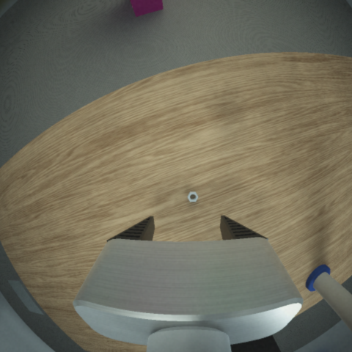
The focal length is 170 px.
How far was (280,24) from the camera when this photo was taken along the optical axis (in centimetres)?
101.1

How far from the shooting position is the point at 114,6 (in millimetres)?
1045

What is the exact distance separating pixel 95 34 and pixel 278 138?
1783 mm

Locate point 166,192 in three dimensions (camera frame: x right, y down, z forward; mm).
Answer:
(-16, 29, 296)

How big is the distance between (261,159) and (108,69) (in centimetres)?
139.5

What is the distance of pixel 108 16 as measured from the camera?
106.3cm

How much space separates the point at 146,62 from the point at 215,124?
47.36 inches

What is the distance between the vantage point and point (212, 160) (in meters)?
0.288

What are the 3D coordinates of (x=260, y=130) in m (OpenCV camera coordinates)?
(0.155, -0.084, 0.279)

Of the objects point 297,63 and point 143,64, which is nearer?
point 297,63

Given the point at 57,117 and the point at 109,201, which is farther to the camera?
the point at 57,117

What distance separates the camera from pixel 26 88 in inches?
45.63

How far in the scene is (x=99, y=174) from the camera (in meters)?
0.296

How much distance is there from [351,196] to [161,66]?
53.93 inches

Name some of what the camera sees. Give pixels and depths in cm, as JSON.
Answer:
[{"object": "nut", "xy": [194, 199], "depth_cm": 28.9}]

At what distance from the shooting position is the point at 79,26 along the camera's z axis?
1076 mm

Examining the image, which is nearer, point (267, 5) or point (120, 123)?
point (120, 123)

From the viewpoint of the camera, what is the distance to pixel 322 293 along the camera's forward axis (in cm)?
24.6
